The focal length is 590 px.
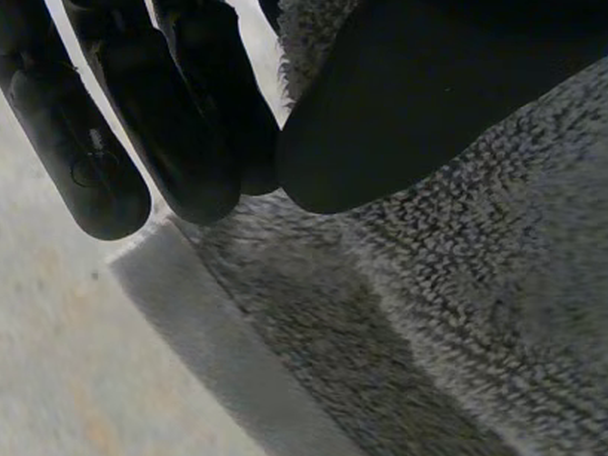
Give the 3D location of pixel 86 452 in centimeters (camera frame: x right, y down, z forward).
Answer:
(-20.8, 21.6, 54.4)

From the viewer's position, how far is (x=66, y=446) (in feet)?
1.796

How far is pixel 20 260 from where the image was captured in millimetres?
640

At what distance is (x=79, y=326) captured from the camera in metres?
0.602

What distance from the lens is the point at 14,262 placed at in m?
0.640

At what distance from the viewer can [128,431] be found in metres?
0.551

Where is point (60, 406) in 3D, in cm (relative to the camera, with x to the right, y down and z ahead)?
(-24.4, 17.8, 56.5)

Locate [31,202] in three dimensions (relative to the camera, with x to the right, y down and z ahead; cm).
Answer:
(-32.4, -3.0, 67.3)

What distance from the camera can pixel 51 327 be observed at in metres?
0.603

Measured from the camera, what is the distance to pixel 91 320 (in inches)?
23.78

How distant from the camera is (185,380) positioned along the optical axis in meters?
0.571

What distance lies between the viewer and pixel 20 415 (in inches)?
22.17
